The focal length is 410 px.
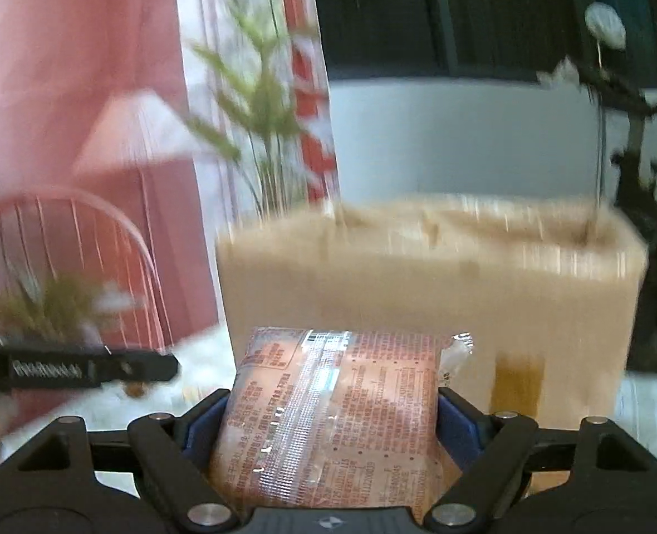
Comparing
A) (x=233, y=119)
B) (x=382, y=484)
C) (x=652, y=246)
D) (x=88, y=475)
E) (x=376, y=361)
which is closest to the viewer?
(x=88, y=475)

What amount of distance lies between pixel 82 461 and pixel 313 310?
208mm

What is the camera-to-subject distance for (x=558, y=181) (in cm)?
137.9

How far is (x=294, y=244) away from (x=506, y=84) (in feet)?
4.48

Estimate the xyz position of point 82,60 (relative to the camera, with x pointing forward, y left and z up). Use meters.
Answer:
(0.505, 0.381, 0.327)

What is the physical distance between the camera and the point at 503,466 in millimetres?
67

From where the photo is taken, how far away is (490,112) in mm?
1289

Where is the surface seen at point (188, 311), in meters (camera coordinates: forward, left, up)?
(0.720, 0.254, -0.078)

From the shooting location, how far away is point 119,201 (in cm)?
59.7

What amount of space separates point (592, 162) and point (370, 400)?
171.0 centimetres

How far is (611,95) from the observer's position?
36.90 inches

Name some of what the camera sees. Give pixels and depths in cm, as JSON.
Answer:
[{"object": "green plant", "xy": [256, 109], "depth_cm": 78.4}, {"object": "tan box", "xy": [446, 293], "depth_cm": 20.9}]

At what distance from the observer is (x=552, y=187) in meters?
1.38

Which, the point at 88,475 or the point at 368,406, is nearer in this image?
the point at 88,475

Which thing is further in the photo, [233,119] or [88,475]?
[233,119]

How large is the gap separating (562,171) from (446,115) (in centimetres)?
52.5

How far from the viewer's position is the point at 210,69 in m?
0.69

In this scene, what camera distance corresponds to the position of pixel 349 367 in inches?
4.56
